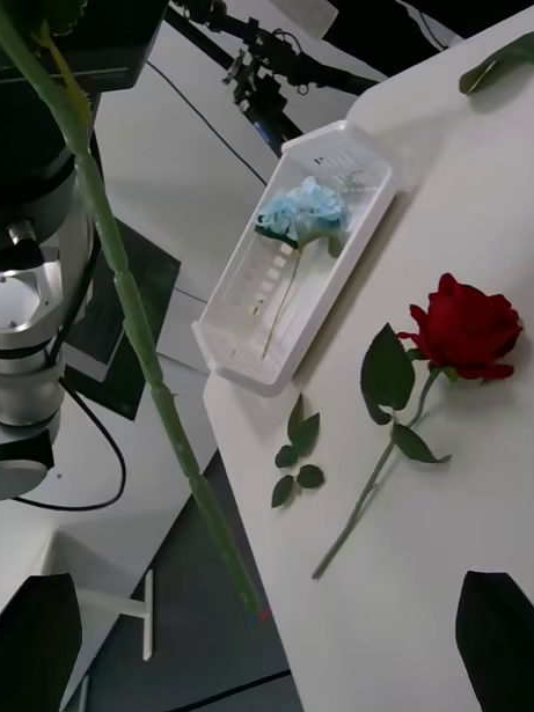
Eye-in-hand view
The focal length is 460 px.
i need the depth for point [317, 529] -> About 18.7 inches
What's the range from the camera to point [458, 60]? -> About 24.7 inches
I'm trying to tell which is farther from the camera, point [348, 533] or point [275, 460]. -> Point [275, 460]
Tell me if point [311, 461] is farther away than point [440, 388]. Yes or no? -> Yes
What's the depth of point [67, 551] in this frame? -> About 108.1 inches
